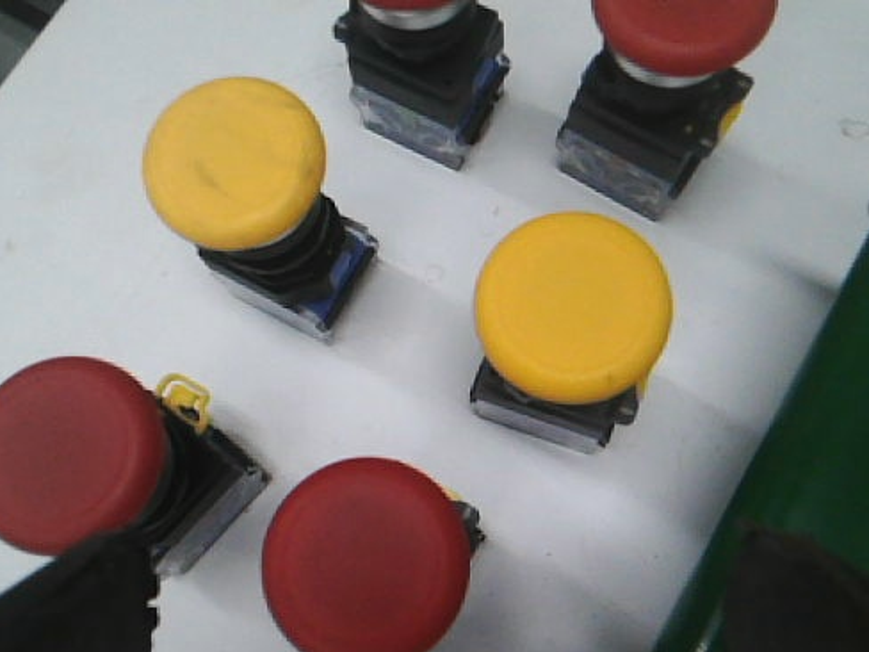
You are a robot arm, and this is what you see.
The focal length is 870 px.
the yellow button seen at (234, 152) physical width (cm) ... 3.7
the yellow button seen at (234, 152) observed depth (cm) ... 17.9
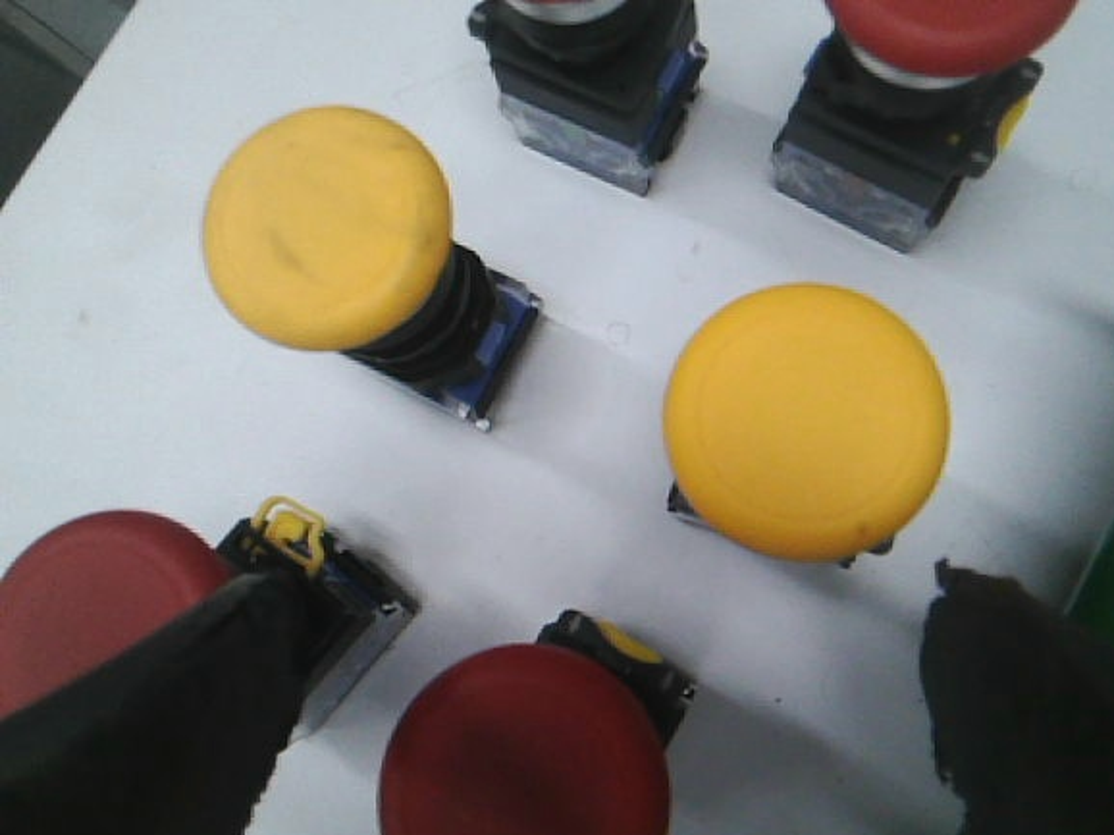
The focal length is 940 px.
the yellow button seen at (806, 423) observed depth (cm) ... 12.6
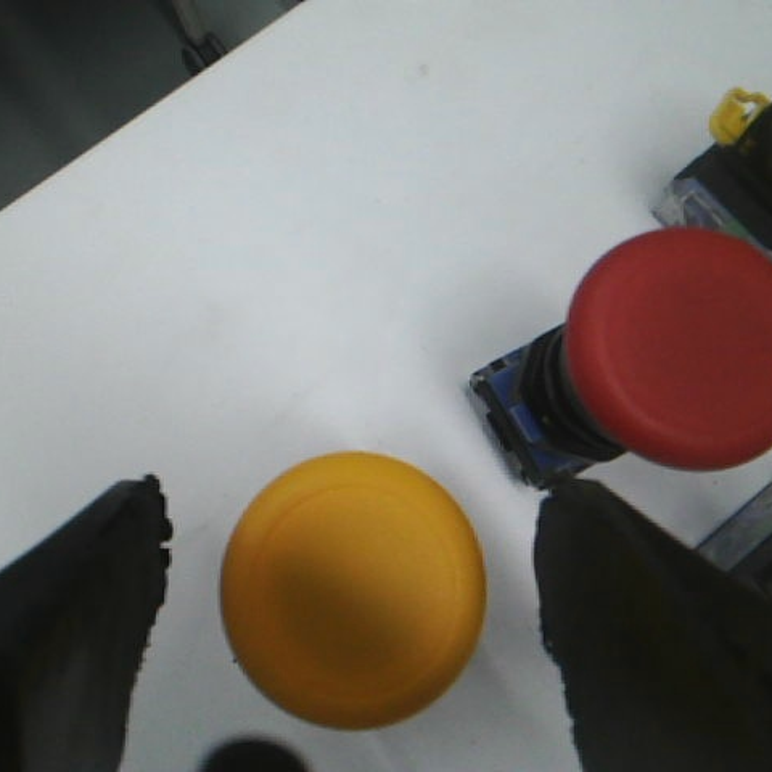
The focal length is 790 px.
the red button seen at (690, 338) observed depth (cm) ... 12.1
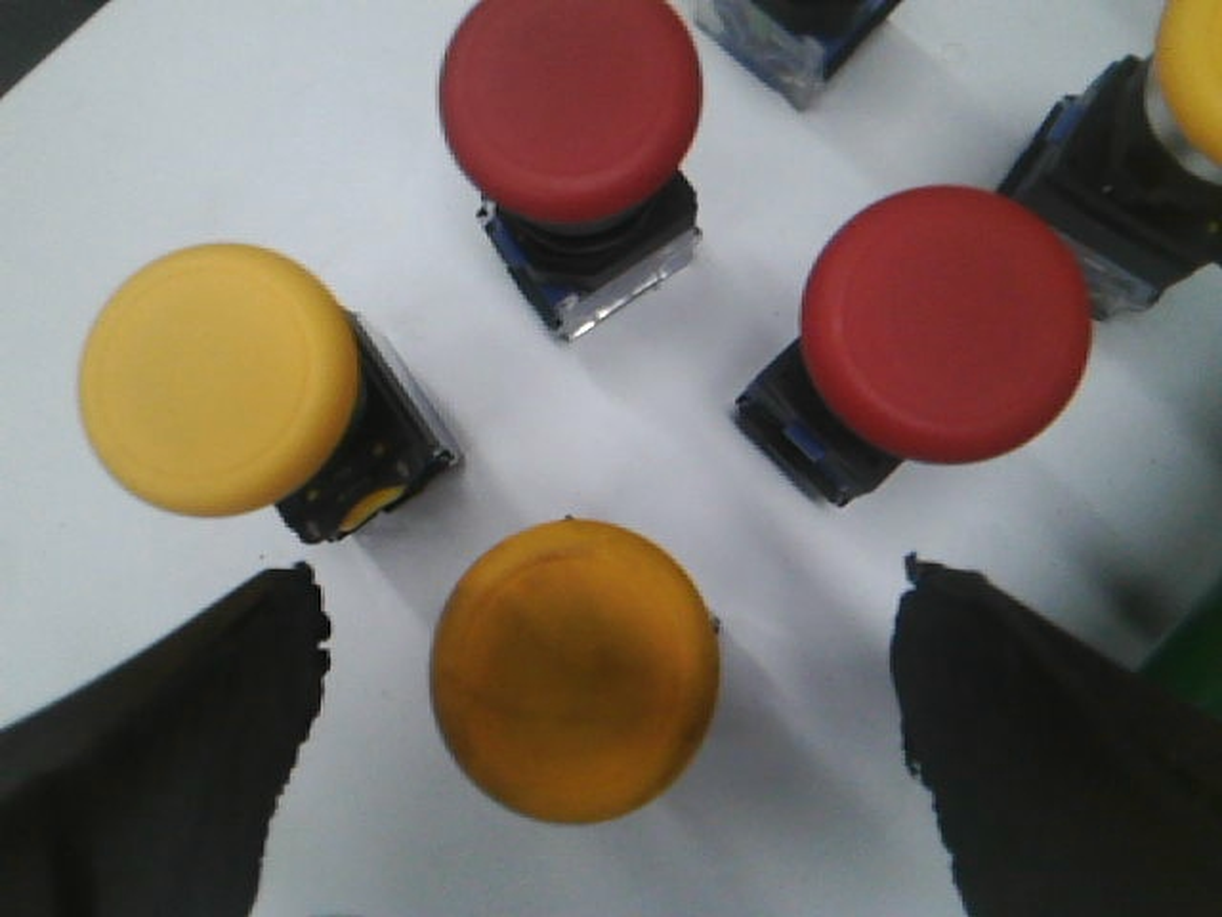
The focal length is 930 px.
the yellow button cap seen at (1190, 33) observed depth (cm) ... 13.0
